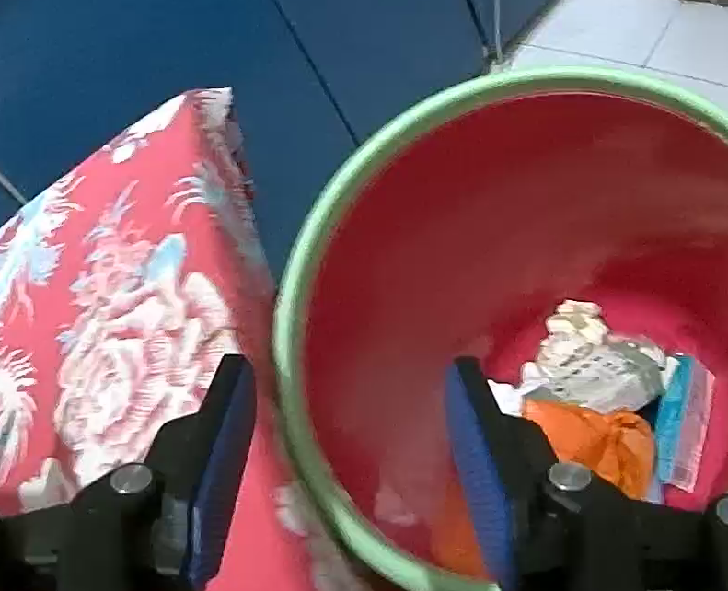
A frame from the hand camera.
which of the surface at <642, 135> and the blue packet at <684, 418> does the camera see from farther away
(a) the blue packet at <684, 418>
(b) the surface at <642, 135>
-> a
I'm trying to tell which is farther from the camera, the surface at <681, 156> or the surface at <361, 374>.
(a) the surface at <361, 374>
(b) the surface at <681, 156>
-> a
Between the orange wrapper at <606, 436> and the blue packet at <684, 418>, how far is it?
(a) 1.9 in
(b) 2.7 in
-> b
